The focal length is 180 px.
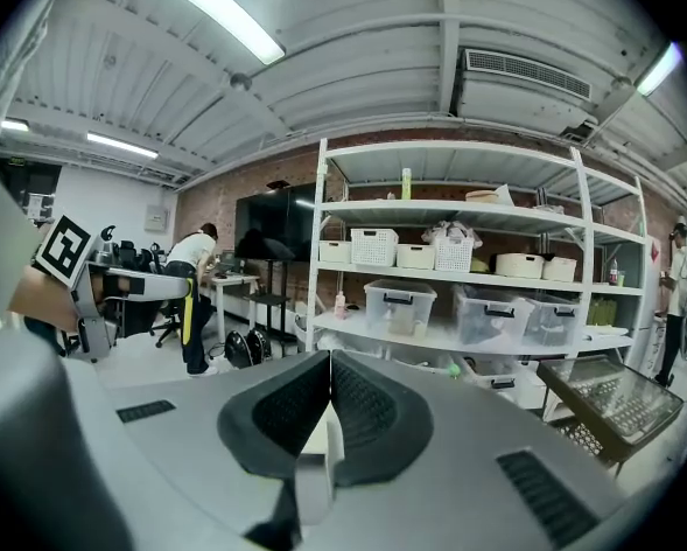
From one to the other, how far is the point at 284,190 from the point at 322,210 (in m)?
0.606

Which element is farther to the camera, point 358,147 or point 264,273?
point 264,273

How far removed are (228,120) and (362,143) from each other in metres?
1.936

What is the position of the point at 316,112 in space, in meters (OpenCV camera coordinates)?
(-0.311, -2.052, 1.726)

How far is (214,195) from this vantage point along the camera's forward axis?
263.6cm

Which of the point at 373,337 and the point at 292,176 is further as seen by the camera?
the point at 292,176

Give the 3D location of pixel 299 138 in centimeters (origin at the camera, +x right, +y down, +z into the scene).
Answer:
(-52.2, -167.2, 177.9)

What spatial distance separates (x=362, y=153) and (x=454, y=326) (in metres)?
1.408

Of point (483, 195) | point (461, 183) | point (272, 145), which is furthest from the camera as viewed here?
point (272, 145)

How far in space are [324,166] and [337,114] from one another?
53.20 inches

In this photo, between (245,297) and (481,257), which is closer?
(481,257)

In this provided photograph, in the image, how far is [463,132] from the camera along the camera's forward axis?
1.334m

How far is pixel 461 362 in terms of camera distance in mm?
962

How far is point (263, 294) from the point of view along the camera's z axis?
1.707 metres

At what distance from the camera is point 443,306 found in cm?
153.6

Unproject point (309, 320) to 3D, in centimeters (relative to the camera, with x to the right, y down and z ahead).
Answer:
(-24.9, 33.5, 127.5)

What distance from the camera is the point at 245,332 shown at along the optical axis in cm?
209.8

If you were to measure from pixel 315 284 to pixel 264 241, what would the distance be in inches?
32.96

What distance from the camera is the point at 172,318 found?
1555 mm

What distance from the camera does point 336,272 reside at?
1.840m

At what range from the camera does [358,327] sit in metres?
1.186

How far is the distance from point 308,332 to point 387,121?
2.168m

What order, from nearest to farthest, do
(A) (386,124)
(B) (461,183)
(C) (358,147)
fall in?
(C) (358,147)
(B) (461,183)
(A) (386,124)
